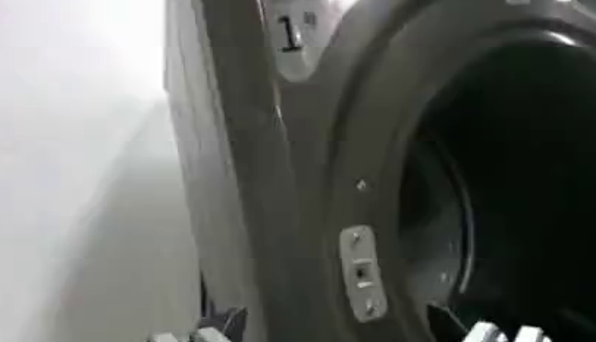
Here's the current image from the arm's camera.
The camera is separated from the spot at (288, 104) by 43 centimeters.
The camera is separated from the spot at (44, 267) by 110 centimeters.
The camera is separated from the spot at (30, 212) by 112 centimeters.
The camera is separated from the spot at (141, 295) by 115 centimeters.
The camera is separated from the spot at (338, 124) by 44 centimeters.
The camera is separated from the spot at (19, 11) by 119 centimeters.
